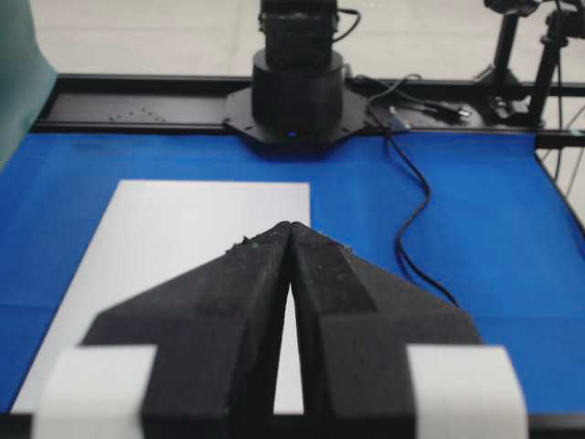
### Estimate depth: the point at column 27, row 342. Answer in inches. Number only.
14.1

### The point at column 157, row 213 and the point at column 539, row 102: distance, in inches? Number only.
15.6

### From where the camera stands, is the point at column 539, row 102 or the point at column 163, row 65 closer?
point at column 539, row 102

### What distance separates the point at column 510, row 203 from the camera, in inches? Number only.
19.6

### Of the point at column 437, row 143 and the point at column 157, row 213, which one is farther from the camera?
point at column 437, row 143

### Find the distance between the point at column 509, row 204 and the camera. Answer in inches. Number only.
19.5

